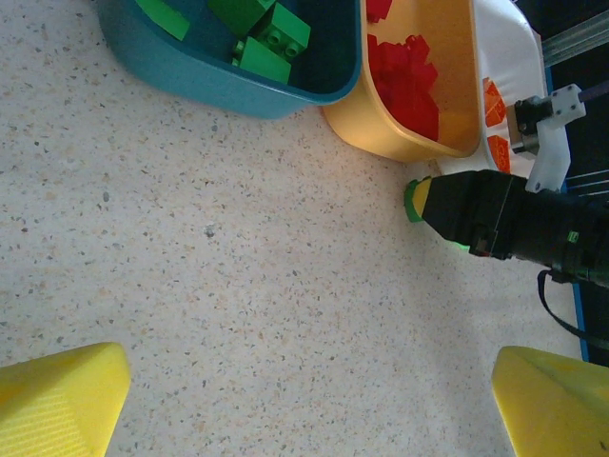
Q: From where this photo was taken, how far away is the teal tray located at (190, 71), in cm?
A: 19.5 cm
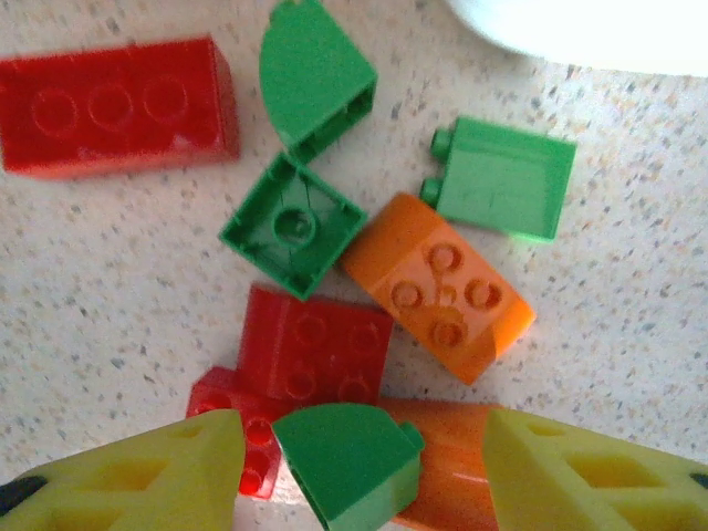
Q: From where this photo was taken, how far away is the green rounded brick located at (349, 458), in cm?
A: 11.3 cm
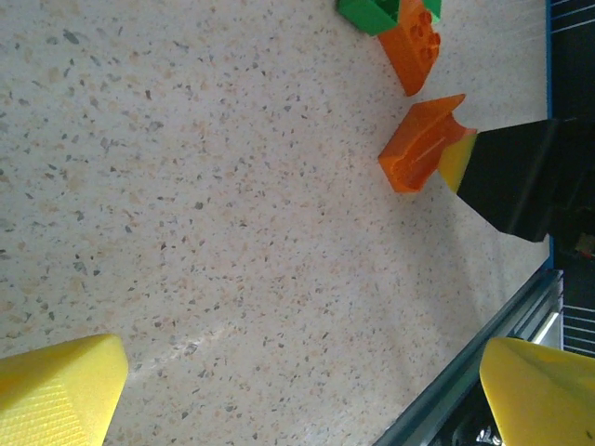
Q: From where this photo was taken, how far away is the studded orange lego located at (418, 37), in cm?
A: 22.8 cm
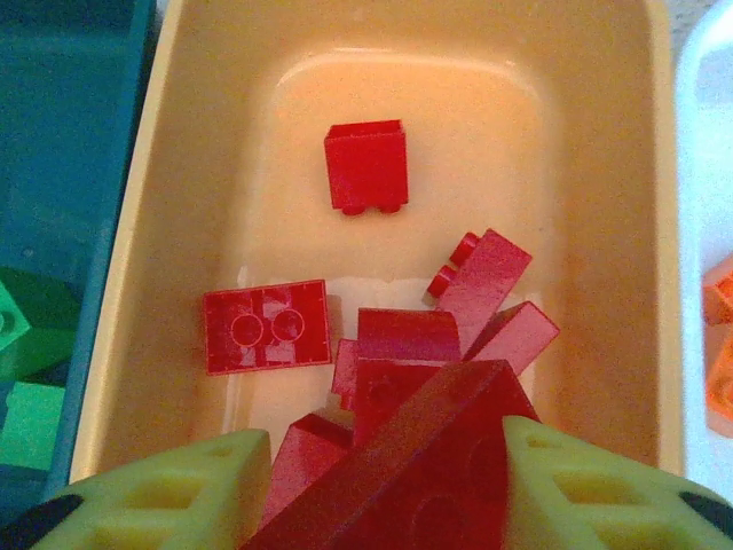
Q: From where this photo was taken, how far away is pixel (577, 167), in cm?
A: 17.7 cm
